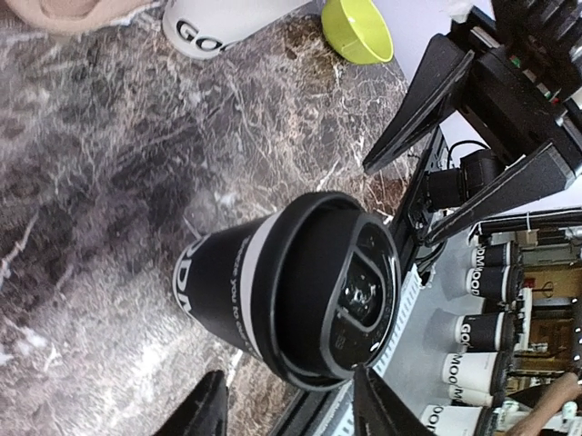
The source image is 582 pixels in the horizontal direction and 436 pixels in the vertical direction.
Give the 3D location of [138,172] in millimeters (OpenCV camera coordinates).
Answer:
(-92, -30, 183)

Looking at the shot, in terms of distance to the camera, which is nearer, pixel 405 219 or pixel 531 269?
pixel 405 219

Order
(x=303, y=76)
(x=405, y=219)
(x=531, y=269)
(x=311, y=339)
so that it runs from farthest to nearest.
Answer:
1. (x=531, y=269)
2. (x=405, y=219)
3. (x=303, y=76)
4. (x=311, y=339)

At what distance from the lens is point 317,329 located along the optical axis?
9.6 cm

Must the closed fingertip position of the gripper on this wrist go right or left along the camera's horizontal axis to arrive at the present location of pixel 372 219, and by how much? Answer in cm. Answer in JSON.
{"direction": "right", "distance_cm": 3.3}

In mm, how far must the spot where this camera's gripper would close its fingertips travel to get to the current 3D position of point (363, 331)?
42

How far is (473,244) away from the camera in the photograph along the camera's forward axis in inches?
26.74

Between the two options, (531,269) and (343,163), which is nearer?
(343,163)

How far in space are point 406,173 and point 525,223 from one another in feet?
1.326

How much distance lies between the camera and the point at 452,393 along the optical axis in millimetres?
522

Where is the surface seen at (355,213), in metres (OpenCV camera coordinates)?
(0.027, -0.002, 0.116)

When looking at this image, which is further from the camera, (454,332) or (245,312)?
(454,332)

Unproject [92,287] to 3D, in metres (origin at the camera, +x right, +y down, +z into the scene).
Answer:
(-0.111, 0.040, 0.156)

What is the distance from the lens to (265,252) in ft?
0.349

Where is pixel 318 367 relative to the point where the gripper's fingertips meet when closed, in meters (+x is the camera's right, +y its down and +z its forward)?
(0.010, -0.001, 0.010)

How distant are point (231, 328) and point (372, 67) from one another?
427 mm

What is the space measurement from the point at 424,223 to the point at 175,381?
411 millimetres

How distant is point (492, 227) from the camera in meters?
0.640

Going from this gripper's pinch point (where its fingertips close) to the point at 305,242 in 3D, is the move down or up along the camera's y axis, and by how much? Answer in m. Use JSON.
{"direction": "up", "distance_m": 0.046}

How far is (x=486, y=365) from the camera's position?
17.23 inches

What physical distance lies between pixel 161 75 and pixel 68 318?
172 millimetres

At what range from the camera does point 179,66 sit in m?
0.207

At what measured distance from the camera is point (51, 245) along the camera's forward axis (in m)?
0.142

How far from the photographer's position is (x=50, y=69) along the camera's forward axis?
0.142 m

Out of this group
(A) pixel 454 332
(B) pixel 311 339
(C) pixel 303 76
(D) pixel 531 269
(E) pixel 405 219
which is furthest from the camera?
(D) pixel 531 269

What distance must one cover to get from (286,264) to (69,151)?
0.147 meters

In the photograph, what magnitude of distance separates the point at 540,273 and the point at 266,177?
5826 millimetres
